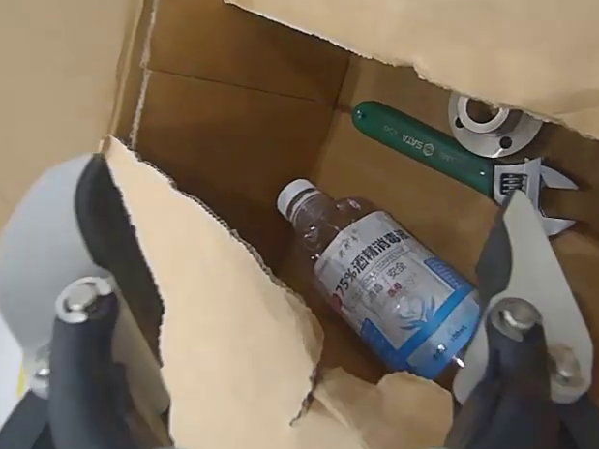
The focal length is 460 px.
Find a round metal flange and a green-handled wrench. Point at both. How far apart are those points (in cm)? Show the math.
Round metal flange: pixel (490, 131), depth ≈ 25.9 cm
Green-handled wrench: pixel (399, 131), depth ≈ 30.0 cm
Offset across the image ≈ 4.4 cm
Depth offset = 30.0 - 25.9 = 4.1 cm
Distance = √(offset across the image² + depth offset²) = √(4.4² + 4.1²) = 6.0 cm
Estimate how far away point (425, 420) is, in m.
0.149
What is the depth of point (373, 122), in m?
0.314
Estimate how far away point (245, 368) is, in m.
0.177
